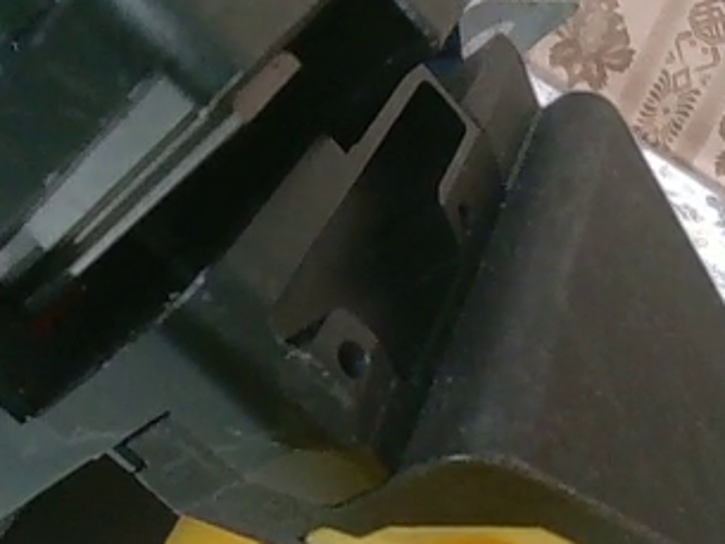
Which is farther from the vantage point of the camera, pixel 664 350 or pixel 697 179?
pixel 697 179

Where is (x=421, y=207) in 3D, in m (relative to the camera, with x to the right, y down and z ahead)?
(0.006, -0.006, 0.088)

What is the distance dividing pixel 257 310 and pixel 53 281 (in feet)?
0.055

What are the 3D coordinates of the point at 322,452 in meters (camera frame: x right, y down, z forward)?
(-0.003, 0.014, 0.070)

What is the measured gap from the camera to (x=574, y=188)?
0.306ft

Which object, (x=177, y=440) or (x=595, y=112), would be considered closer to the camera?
(x=177, y=440)

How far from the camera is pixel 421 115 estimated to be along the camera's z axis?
0.300 feet

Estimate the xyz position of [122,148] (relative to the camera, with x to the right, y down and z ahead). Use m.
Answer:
(-0.016, -0.008, 0.064)

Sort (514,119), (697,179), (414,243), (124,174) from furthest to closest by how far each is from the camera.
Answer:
1. (697,179)
2. (514,119)
3. (414,243)
4. (124,174)

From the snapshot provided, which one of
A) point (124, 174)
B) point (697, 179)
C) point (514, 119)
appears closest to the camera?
point (124, 174)

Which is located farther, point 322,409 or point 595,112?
point 595,112

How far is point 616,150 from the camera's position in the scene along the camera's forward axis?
0.103 metres

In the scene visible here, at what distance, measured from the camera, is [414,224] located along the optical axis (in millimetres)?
87

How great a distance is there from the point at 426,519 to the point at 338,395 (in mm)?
13

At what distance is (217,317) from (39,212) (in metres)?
0.014

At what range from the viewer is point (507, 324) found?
0.078 m

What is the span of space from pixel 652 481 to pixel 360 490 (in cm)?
2.5

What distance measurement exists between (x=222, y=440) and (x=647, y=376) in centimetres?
4.0

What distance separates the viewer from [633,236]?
9.6 centimetres

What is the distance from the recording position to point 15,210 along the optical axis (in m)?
0.066

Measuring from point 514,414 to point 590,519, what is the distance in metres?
0.010

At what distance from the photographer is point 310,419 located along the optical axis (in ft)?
0.228

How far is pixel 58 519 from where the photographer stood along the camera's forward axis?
0.109 meters
